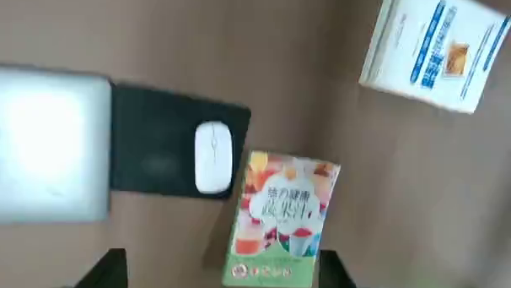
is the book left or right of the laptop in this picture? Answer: right
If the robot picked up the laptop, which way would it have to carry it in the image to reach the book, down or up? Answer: down
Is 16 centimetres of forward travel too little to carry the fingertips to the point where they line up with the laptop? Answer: Yes.
